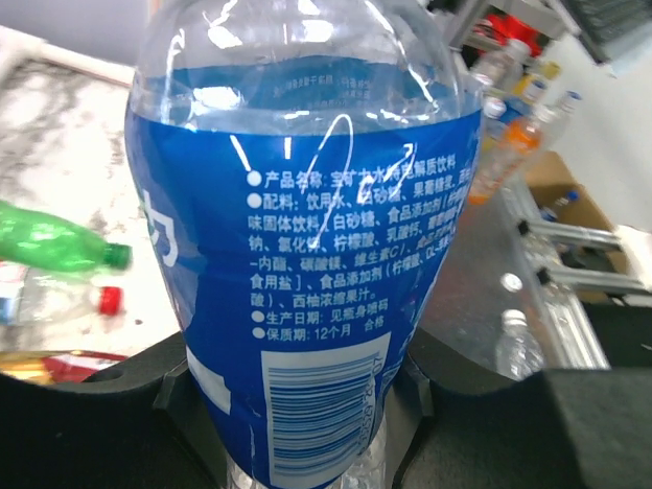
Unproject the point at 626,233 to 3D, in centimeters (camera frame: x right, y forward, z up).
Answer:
(65.7, 88.1, 2.4)

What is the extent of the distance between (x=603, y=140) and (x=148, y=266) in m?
2.265

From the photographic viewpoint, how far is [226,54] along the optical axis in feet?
0.198

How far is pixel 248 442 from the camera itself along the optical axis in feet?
0.271

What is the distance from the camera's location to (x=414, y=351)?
0.292 feet

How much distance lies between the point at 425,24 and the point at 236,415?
0.256 ft

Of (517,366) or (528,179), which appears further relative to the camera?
(528,179)

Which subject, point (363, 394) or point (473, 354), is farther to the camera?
point (473, 354)

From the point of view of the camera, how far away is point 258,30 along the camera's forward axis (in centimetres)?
6.1

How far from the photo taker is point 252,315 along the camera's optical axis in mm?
63

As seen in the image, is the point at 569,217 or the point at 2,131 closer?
the point at 2,131

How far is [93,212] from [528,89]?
2.376ft

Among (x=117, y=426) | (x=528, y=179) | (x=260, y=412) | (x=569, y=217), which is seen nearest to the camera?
(x=117, y=426)

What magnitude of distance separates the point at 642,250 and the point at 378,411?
39.82 inches

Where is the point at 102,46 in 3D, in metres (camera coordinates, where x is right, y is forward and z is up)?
(-0.385, 0.704, 0.342)

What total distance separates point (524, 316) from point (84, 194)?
70.3 centimetres

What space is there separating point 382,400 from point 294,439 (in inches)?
0.82

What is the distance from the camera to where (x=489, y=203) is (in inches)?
32.83

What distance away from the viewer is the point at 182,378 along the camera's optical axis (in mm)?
77

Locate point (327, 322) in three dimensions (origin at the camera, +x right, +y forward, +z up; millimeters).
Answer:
(0, 64, -12)

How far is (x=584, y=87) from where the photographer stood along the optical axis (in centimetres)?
208.7

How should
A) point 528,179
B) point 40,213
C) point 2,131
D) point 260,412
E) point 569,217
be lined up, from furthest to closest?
point 569,217 → point 528,179 → point 2,131 → point 40,213 → point 260,412

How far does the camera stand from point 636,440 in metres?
0.031
